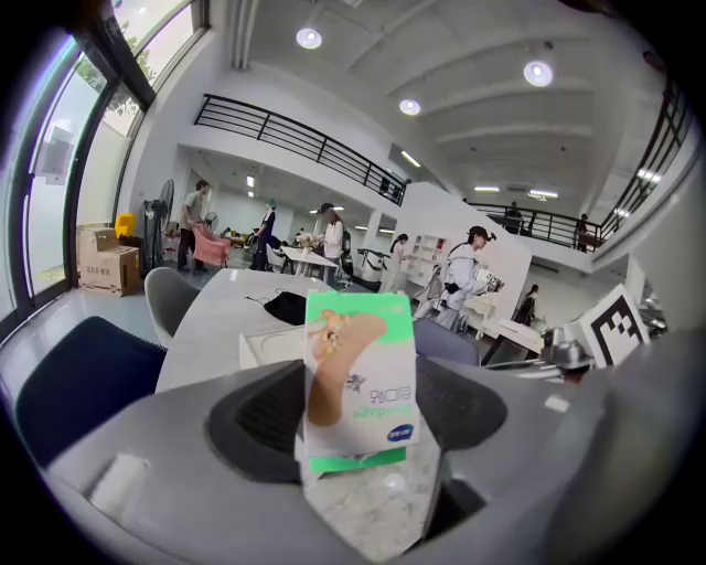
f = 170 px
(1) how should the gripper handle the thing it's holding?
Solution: grip the thin cardboard box gently by its sides so it doesn't get crushed.
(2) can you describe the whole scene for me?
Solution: it's a big, bright indoor space with white walls, a railed upper level and tall windows on the left. several people are standing or working around tables in the background. up close, a gripper is holding a small box over a pale table with chairs around it.
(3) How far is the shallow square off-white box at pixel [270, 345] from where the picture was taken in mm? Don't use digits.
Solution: Two hundred eighty millimetres.
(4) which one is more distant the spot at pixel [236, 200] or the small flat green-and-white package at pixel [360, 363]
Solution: The spot at pixel [236, 200].
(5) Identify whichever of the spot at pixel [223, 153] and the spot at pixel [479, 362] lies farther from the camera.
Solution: The spot at pixel [223, 153].
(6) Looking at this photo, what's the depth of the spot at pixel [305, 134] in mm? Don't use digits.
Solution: Two thousand eight hundred ninety-four millimetres.
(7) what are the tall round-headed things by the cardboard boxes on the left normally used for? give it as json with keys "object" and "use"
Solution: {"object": "standing fan", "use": "moving air around to cool a room"}
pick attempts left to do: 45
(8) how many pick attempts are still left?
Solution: there are 45 pick attempts left.
